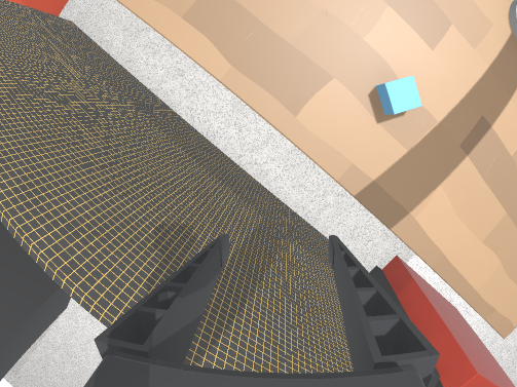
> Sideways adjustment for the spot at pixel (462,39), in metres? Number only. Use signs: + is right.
0.232
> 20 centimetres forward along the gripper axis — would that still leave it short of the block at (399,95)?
no
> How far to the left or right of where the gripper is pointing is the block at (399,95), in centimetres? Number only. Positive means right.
12.5
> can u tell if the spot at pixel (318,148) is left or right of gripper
right
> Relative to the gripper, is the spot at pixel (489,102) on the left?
no
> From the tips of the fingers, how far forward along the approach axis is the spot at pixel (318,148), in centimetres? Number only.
19.1
